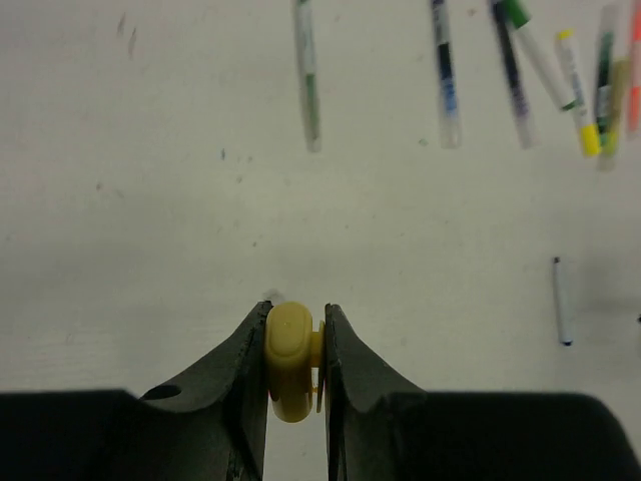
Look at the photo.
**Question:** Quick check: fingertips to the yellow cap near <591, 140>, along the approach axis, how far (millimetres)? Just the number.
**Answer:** 249

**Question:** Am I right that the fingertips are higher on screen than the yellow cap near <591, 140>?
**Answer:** no

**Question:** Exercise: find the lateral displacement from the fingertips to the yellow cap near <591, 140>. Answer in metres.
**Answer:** right: 0.273

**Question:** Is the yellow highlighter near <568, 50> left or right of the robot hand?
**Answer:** right

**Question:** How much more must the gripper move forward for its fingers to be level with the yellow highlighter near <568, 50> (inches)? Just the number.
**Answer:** 11.8

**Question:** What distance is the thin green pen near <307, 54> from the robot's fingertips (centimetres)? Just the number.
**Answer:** 20.6

